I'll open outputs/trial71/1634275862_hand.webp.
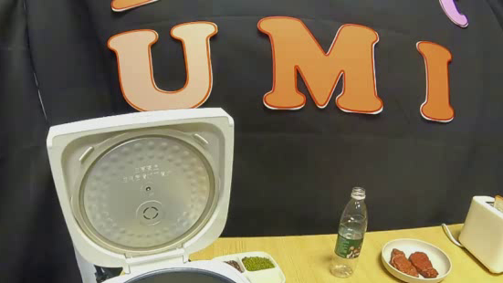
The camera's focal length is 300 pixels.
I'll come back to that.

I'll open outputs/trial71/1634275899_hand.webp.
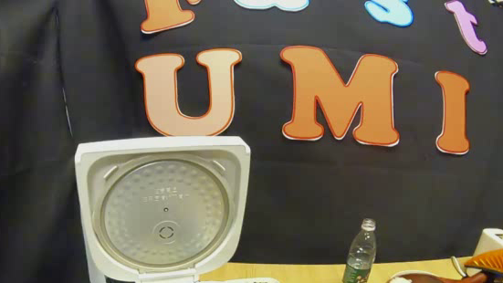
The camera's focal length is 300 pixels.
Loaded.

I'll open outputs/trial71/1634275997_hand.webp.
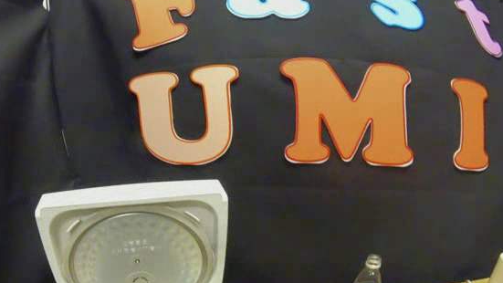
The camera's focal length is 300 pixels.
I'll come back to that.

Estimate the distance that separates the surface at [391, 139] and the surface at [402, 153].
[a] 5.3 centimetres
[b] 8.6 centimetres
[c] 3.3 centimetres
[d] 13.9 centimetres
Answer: [a] 5.3 centimetres
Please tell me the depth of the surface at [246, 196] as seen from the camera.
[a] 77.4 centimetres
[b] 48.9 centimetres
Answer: [a] 77.4 centimetres
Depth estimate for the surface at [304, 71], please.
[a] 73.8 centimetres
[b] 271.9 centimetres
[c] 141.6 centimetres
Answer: [a] 73.8 centimetres
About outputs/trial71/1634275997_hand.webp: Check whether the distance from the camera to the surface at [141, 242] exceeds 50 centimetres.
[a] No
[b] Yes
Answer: [a] No
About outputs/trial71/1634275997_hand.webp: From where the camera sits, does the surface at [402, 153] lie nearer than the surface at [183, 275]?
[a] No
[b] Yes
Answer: [a] No
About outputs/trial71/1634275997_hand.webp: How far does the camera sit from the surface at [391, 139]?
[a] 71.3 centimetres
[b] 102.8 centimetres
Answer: [a] 71.3 centimetres
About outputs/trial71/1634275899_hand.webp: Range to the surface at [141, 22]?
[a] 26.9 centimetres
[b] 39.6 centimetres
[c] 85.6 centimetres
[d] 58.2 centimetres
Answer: [c] 85.6 centimetres
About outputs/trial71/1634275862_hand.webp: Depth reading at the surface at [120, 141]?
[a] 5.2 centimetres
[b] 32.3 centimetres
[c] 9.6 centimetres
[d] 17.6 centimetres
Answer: [b] 32.3 centimetres
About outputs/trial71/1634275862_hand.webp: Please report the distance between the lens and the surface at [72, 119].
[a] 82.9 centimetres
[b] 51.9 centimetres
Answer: [a] 82.9 centimetres
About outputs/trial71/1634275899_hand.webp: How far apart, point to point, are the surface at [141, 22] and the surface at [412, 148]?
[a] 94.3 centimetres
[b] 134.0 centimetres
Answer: [a] 94.3 centimetres
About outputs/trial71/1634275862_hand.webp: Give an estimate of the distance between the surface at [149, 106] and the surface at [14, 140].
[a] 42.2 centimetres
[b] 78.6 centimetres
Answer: [a] 42.2 centimetres
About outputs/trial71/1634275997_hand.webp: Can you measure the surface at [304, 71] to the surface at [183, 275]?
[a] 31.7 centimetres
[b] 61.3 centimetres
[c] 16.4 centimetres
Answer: [b] 61.3 centimetres
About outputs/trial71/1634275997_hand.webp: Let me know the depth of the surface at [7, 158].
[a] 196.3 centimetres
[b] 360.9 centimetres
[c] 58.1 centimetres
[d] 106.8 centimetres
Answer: [c] 58.1 centimetres
